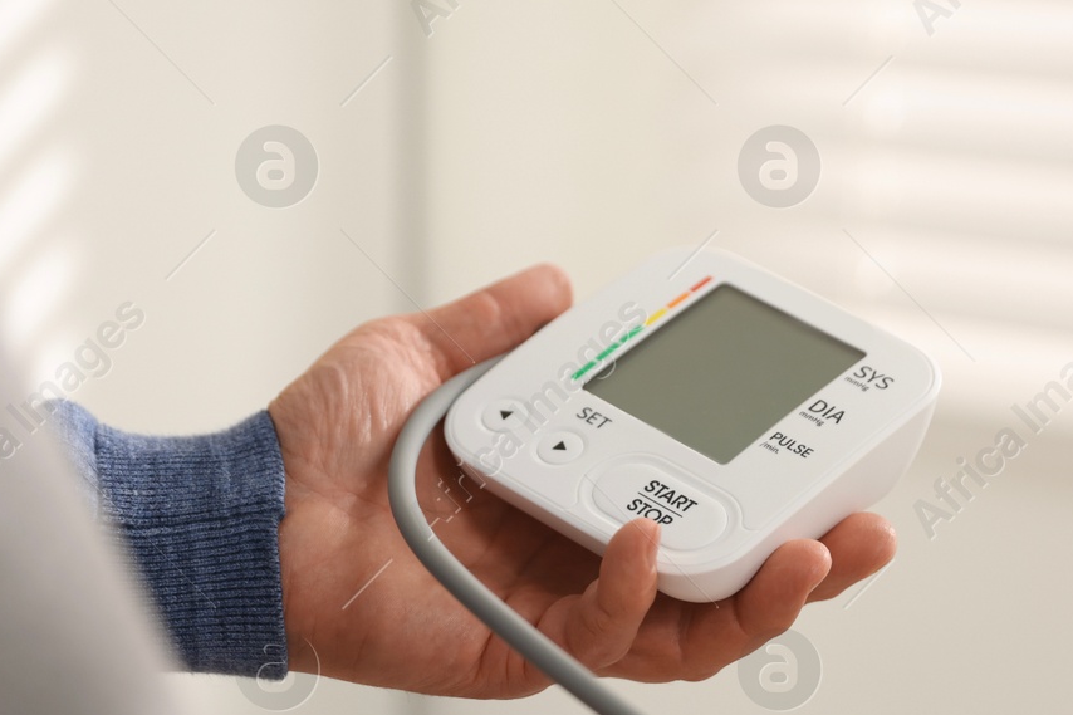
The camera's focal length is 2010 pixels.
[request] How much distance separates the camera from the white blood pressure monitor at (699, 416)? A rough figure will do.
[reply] 51 cm.
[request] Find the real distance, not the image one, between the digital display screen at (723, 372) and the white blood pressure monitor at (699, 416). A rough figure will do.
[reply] 2 cm.
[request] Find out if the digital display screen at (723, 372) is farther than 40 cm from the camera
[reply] Yes.
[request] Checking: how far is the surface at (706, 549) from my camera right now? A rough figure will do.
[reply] 48 cm.
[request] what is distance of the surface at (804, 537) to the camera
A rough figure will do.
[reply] 49 cm.
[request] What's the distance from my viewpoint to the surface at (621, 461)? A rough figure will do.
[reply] 50 cm.
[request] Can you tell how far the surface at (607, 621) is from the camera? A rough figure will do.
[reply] 48 cm.
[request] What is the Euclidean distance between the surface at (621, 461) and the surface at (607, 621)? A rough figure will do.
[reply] 4 cm.
